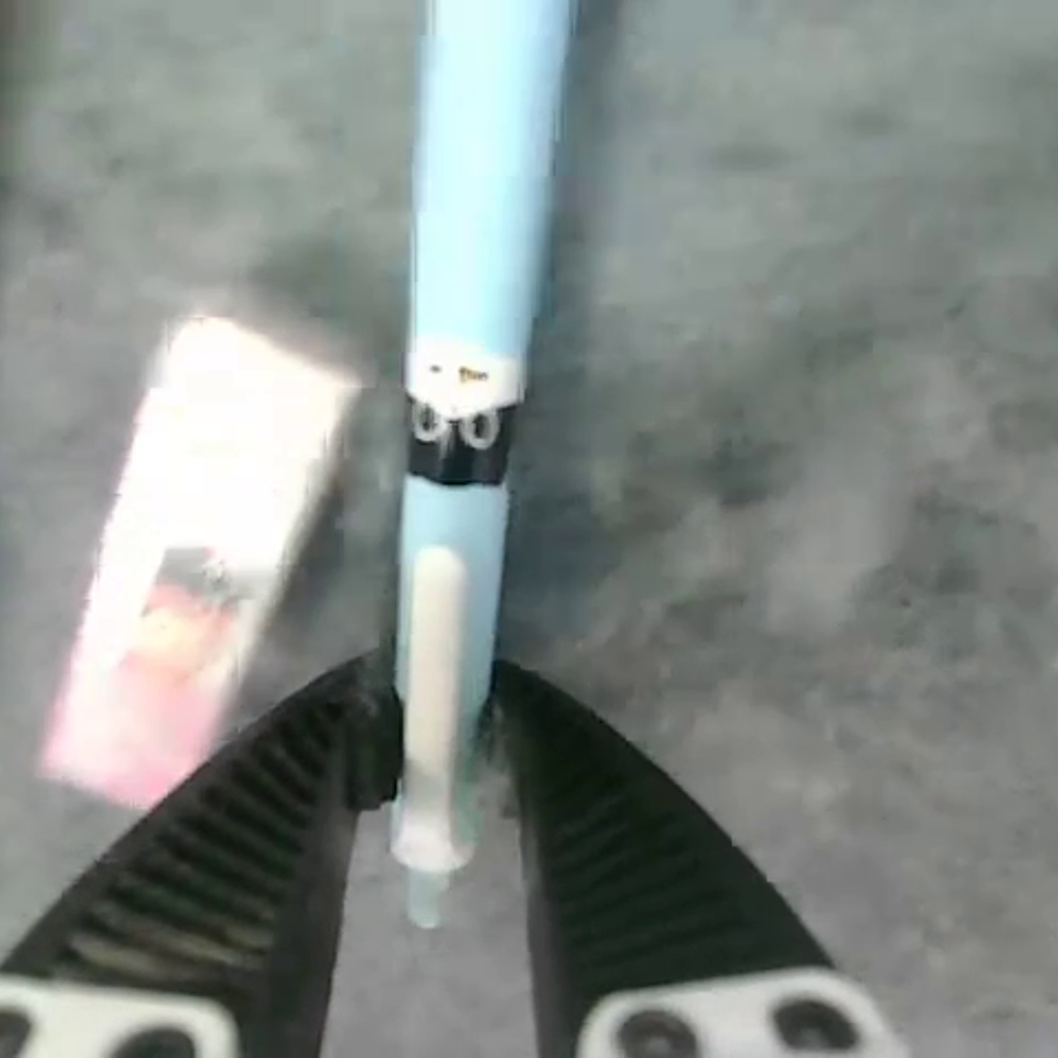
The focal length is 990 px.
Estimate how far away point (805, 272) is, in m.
0.099
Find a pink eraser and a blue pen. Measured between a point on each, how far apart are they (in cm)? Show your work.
Pink eraser: pixel (232, 452), depth: about 9.9 cm
Blue pen: pixel (492, 65), depth: about 7.9 cm
Offset across the image: about 3.9 cm
Depth offset = 9.9 - 7.9 = 2.0 cm
Distance = sqrt(offset across the image^2 + depth offset^2) = sqrt(3.9^2 + 2.0^2) = 4.4 cm
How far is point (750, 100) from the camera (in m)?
0.092
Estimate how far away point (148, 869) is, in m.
0.091
